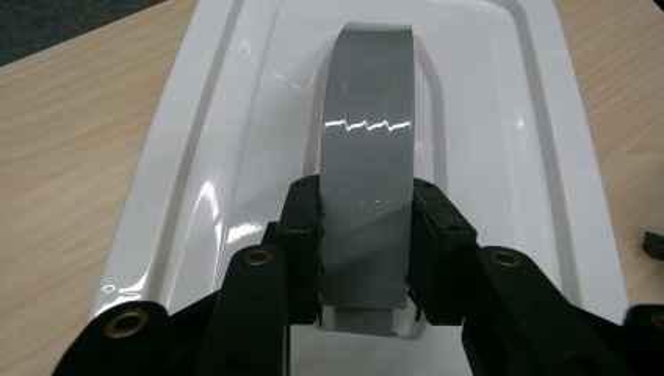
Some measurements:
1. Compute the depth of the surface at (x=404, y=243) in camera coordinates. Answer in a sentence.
Its depth is about 4 in.
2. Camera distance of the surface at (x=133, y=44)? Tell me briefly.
About 12 in from the camera.
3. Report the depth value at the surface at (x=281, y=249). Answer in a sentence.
The surface at (x=281, y=249) sits about 3 in away.
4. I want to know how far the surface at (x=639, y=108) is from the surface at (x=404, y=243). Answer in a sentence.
I get 14 in.
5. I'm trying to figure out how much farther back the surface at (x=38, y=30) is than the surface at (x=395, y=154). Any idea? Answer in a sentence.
It's 35 in deeper.
